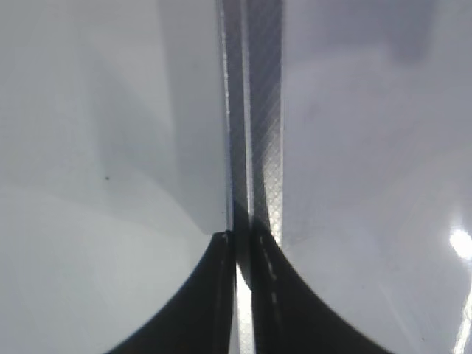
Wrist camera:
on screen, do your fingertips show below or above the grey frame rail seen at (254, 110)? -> below
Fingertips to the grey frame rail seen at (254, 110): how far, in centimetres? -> 5.4
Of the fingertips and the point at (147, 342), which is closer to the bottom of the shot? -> the point at (147, 342)
